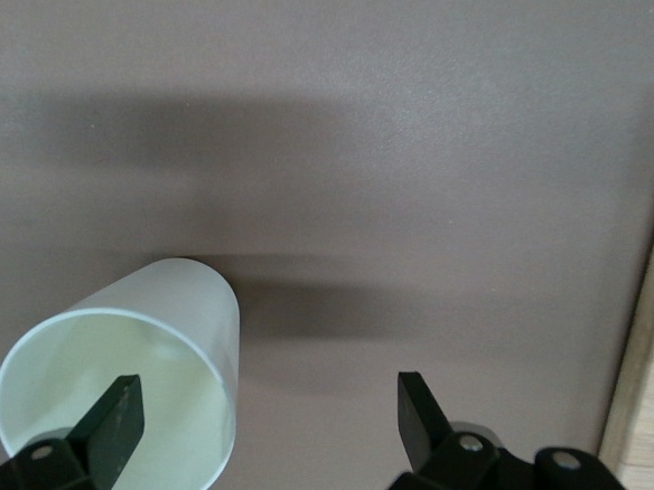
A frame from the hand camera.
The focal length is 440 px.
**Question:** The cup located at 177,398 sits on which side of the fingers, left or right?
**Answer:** left

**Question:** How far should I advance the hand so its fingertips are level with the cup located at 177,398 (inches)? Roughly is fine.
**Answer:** 1 inch

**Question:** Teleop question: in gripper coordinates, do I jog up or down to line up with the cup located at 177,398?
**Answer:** down

